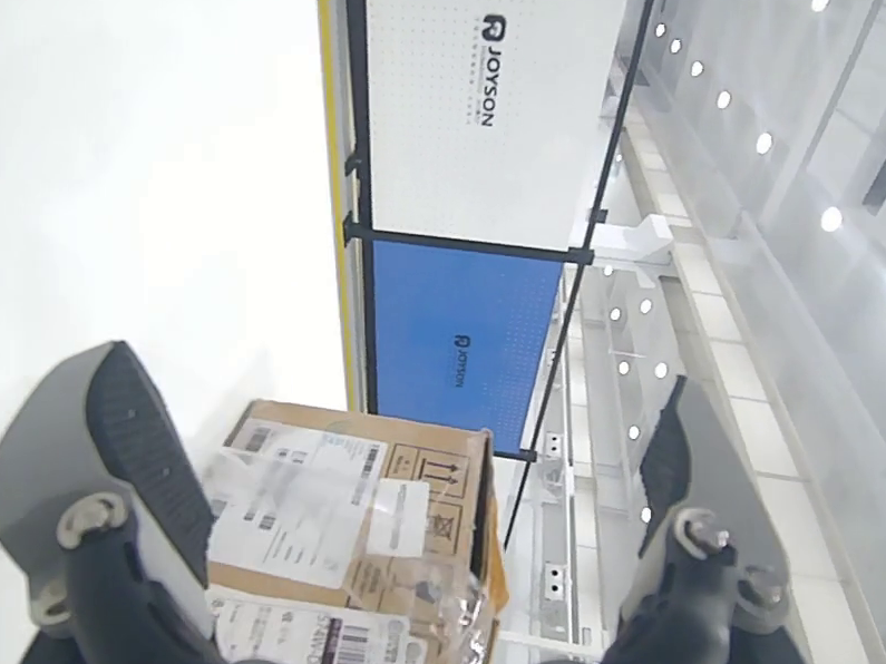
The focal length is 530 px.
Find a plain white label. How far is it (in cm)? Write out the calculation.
Pixel: (400, 503)
Endpoints: (372, 515), (426, 520)
Span in pixels = sqrt((426 - 372)^2 + (520 - 515)^2) = 54 px
Real span ≈ 3.0 cm
Depth = focal length * real span / span in pixels = 530 * 3.0 / 54 = 29.4 cm
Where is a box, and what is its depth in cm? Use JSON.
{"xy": [356, 552], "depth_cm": 27.7}
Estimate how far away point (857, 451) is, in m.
4.873
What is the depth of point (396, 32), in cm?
198.9
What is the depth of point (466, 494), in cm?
30.8
